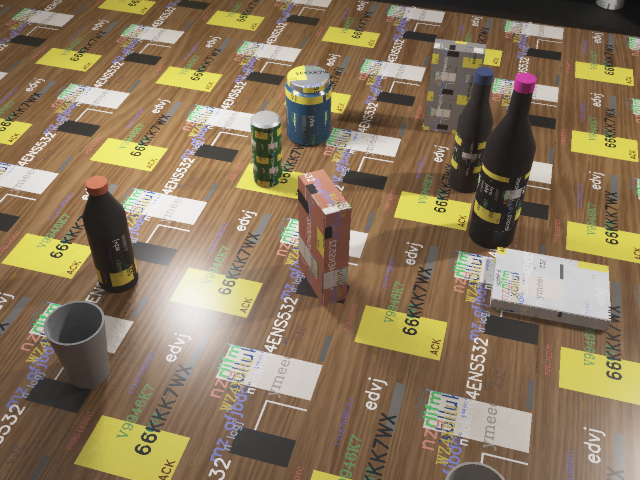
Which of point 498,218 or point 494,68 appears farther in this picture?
point 494,68

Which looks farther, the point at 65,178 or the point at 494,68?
the point at 494,68

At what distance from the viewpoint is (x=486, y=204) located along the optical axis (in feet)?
3.945

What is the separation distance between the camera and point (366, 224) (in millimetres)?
1296

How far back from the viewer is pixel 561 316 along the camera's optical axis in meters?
1.128

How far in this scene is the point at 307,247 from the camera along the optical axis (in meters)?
1.147

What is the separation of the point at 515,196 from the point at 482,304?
178 mm

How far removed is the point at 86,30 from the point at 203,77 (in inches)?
14.63

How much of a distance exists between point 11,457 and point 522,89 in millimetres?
848

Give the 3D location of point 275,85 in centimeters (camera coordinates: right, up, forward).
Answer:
(-9.6, 33.5, 163.2)

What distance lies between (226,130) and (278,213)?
0.279 metres

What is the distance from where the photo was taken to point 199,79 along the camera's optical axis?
5.399ft

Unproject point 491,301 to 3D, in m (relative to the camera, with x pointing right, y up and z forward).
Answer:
(0.261, -0.093, 1.143)

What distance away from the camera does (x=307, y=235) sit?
3.710 feet

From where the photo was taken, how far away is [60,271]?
47.28 inches

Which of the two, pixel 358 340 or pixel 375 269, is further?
pixel 375 269

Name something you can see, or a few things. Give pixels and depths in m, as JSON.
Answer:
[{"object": "book", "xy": [551, 288], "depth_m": 1.157}, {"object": "bottle", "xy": [472, 134], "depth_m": 1.279}]

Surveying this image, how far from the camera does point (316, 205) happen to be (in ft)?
3.458
